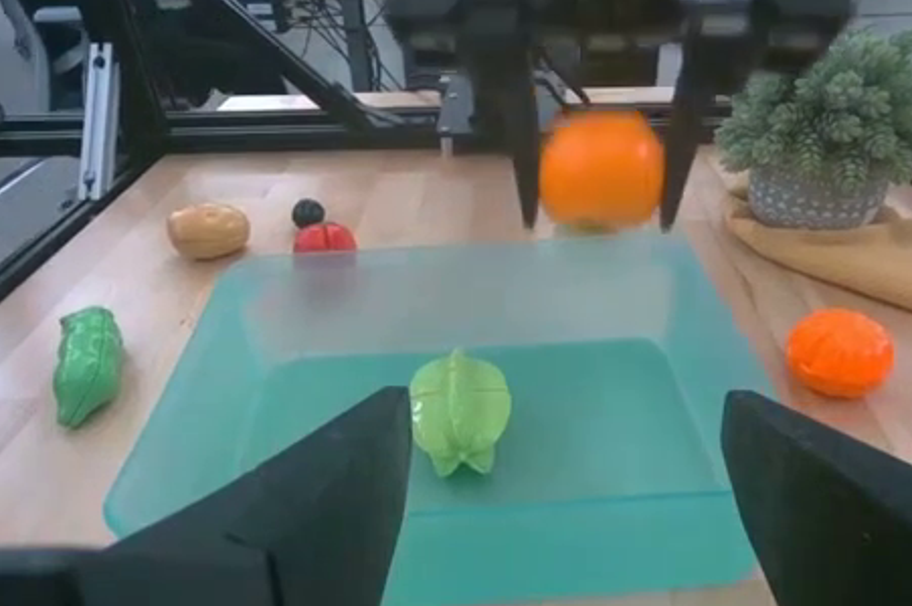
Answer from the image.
- Sweeping the gripper from the image's left edge toward its right edge, which object does it meet first, the bushy green plant or the orange seen at x=601, y=154?
- the orange
- Suppose the picture is mirrored left-to-right. Is the orange seen at x=601, y=154 then to the right or left of the bushy green plant?
- right
